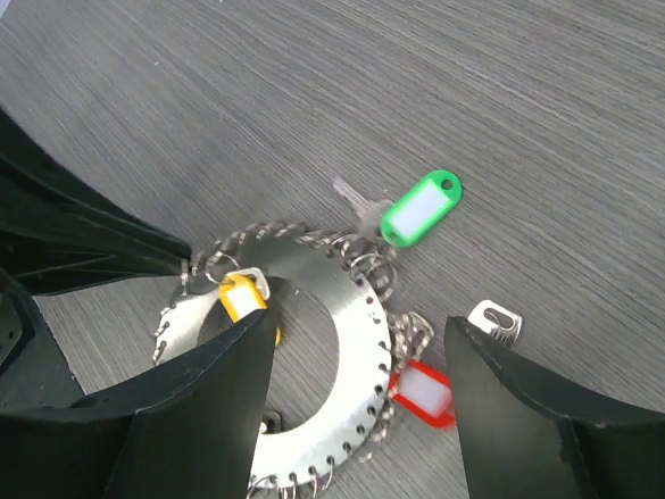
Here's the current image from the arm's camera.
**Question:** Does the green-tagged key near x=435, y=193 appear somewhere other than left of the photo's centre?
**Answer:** yes

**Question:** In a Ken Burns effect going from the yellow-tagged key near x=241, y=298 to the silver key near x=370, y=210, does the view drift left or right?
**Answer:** right

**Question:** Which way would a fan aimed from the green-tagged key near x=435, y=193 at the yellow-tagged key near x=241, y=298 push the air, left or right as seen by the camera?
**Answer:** left

